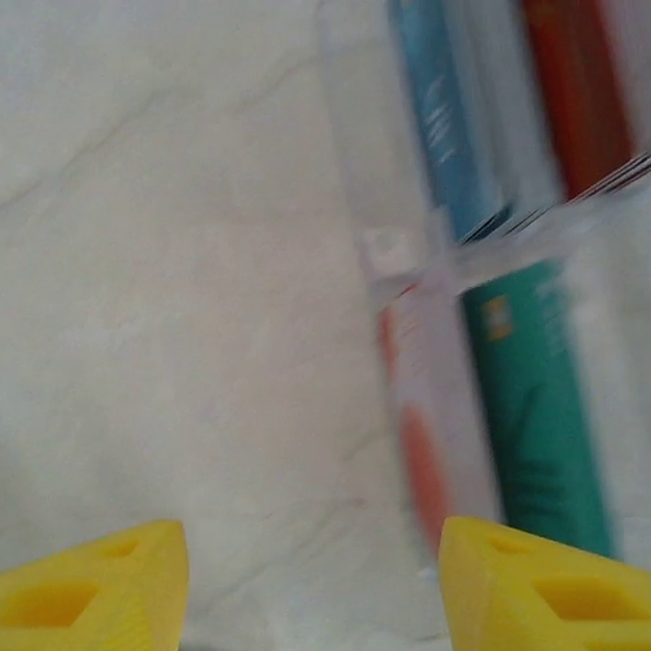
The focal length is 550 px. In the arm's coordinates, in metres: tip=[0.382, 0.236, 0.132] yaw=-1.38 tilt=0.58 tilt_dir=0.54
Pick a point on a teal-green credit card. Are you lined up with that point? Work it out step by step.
Teal-green credit card: at (516, 315)
Going straight down, the gripper lands at: (379, 457)
Offset right in the image: about 0.042 m
Offset up in the image: about 0.045 m
Image right, in the arm's axes = (cos(yaw), sin(yaw)) = (cos(-1.38), sin(-1.38)) = (0.190, -0.982)
Image up, in the arm's axes = (-sin(yaw), cos(yaw)) = (0.982, 0.190)
Move = offset right * image right + offset up * image up = 0.042 * (0.190, -0.982) + 0.045 * (0.982, 0.190) = (0.052, -0.033) m
Target = tip + move = (0.382, 0.236) + (0.052, -0.033) = (0.434, 0.203) m
Length of the move = sqrt(0.052^2 + (-0.033)^2) = 0.062 m
Lined up (within 0.02 m)? 0.062 >= 0.02, so no
